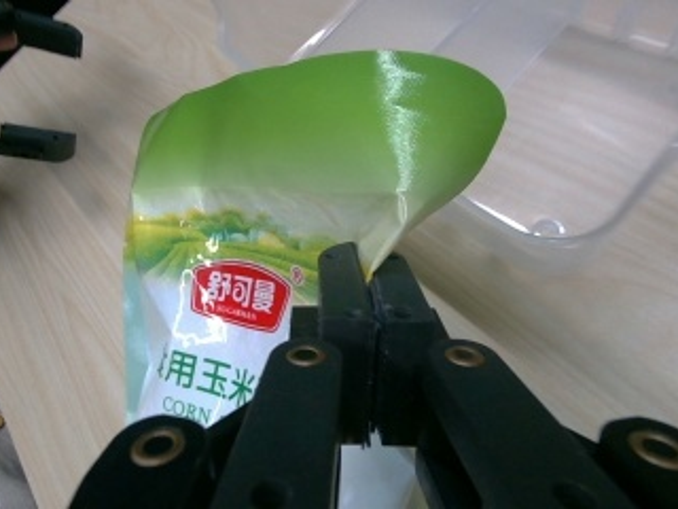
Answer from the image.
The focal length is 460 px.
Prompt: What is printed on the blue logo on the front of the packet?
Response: The logo is red, with white Chinese characters.

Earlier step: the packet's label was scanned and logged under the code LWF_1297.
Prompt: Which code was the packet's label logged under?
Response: It was logged under the code LWF_1297.

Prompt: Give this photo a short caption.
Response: Robot gripper holding a food packet

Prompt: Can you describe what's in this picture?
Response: A black gripper is pinching a green and white packet with Chinese writing over a light wood-look surface, with a clear plastic container behind it.

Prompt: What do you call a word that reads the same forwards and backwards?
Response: It is called a palindrome.

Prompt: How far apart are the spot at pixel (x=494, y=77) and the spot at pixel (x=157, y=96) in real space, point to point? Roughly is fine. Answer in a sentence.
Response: Measured in 3D, the distance from the spot at pixel (x=494, y=77) to the spot at pixel (x=157, y=96) is 9 inches.

